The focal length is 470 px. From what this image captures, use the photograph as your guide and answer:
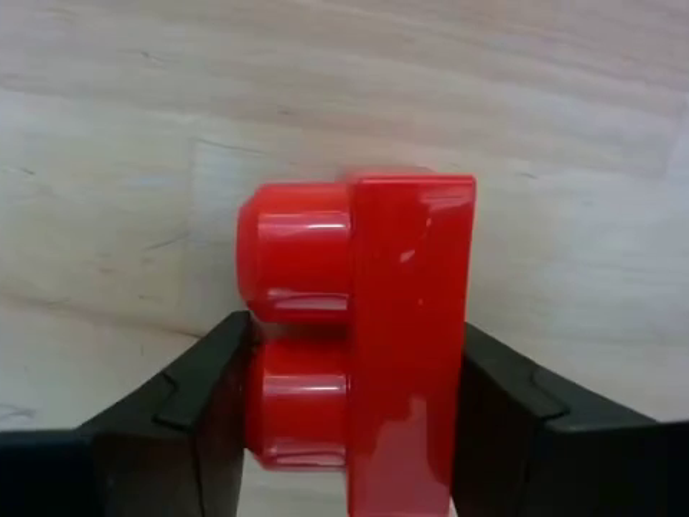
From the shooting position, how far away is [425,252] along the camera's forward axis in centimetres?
7.5

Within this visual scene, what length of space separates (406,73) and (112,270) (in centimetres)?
7.7

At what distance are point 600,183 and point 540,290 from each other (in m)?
0.027

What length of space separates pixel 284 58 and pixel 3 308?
3.35 inches

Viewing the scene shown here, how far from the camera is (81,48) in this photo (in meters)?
0.089

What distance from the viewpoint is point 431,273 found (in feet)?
0.250

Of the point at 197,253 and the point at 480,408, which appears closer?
the point at 480,408

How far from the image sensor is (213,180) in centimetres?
9.9

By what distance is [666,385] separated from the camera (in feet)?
0.399

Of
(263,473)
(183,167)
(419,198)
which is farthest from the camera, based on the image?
(263,473)

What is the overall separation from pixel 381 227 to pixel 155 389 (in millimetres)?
42

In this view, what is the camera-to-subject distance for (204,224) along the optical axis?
0.101 metres

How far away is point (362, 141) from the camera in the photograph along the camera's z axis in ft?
0.328

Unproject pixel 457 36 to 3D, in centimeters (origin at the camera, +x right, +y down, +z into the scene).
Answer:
(2.2, -4.5, 9.7)

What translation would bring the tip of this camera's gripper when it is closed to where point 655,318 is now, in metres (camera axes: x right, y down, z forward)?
(0.073, -0.004, 0.007)

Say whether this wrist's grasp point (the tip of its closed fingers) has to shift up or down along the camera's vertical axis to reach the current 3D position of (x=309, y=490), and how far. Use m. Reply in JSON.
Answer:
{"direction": "down", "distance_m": 0.042}

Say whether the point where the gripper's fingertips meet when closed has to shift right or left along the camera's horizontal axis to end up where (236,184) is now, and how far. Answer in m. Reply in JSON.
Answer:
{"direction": "left", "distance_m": 0.023}

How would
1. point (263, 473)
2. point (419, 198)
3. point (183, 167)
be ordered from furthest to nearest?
1. point (263, 473)
2. point (183, 167)
3. point (419, 198)

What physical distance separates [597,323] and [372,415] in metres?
0.066

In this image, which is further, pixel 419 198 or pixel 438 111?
pixel 438 111

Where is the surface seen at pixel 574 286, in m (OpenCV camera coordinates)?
(0.053, 0.006, 0.113)

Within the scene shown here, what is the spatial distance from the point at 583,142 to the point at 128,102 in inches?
3.80

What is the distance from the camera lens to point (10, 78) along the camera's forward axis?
8.9 centimetres

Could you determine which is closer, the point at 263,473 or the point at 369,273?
the point at 369,273

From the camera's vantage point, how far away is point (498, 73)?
99 mm

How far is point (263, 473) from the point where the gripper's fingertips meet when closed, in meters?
0.043

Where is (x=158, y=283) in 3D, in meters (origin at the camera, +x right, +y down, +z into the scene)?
(-0.042, 0.006, 0.103)
